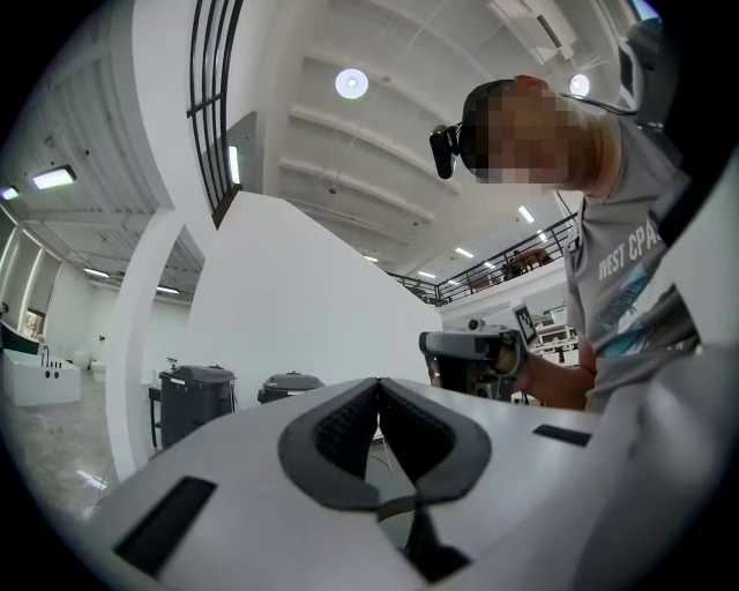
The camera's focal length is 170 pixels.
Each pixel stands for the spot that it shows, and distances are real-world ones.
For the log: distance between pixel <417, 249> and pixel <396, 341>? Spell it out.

five hundred seventy-nine centimetres

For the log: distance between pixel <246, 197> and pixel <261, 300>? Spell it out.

one hundred seventy-six centimetres

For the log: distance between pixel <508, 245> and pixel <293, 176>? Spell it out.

eight hundred sixty-three centimetres

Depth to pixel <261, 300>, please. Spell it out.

one hundred ninety-six centimetres

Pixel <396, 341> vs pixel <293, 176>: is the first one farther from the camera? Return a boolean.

false

